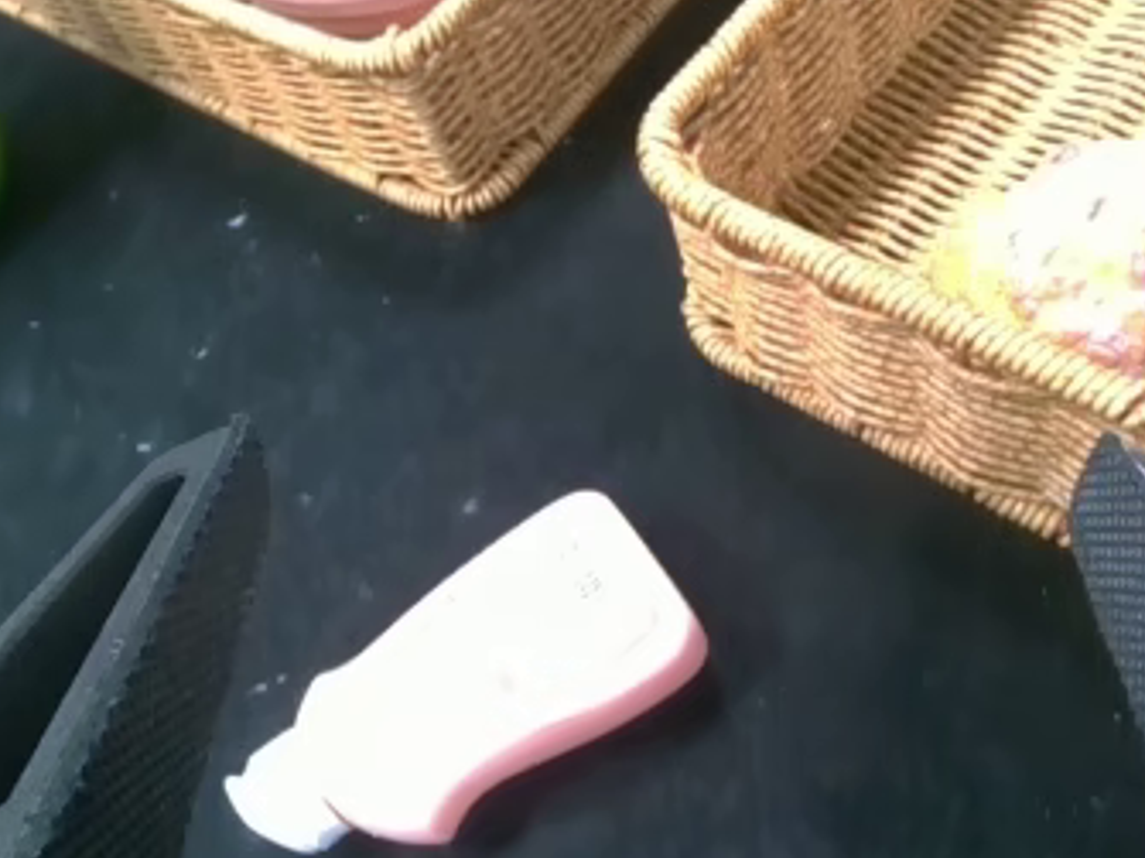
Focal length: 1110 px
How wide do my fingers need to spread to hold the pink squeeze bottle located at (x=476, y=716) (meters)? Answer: 0.047 m
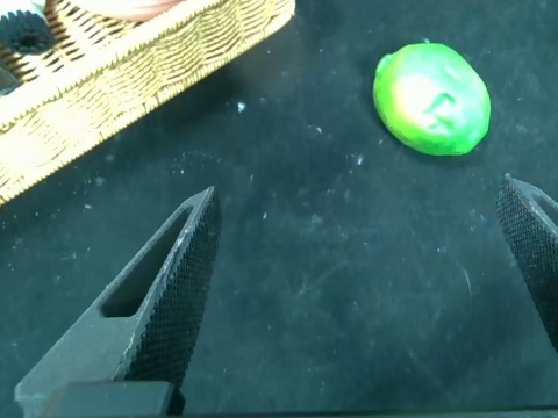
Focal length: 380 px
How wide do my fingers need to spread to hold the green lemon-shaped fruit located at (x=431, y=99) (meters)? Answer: 0.075 m
